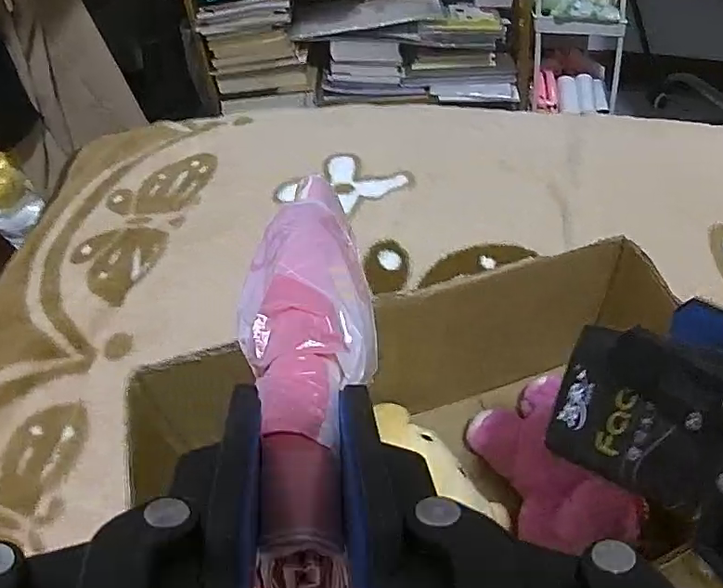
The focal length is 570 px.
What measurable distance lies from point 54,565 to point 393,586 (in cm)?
4.8

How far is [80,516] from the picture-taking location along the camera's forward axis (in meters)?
0.297

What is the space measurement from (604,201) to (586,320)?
0.616 feet

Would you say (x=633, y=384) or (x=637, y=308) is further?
(x=637, y=308)

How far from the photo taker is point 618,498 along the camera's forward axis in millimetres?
234

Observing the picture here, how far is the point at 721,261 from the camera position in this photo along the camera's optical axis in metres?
0.387

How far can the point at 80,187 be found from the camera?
553 mm

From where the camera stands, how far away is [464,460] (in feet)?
1.006

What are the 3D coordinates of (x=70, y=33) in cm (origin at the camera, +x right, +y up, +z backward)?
(-55.3, 49.8, -91.6)

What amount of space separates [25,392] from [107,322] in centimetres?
8.4

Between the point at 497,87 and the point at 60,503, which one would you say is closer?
the point at 60,503

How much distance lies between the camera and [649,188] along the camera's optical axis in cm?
45.2

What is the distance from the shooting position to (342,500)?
0.334 feet

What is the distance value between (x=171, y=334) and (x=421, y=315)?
8.06 inches

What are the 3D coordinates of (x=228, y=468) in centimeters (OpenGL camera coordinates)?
(-2.1, -2.9, -8.9)

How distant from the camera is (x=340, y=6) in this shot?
107.1cm

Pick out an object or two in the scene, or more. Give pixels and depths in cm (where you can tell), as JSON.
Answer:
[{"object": "pink plush", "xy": [550, 467]}, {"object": "open cardboard box", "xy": [504, 290], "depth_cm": 25.8}, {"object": "clear plastic bag", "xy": [309, 299]}, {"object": "yellow plush", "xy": [416, 439]}, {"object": "cart", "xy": [578, 2], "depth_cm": 96.0}]

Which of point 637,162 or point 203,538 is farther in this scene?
point 637,162
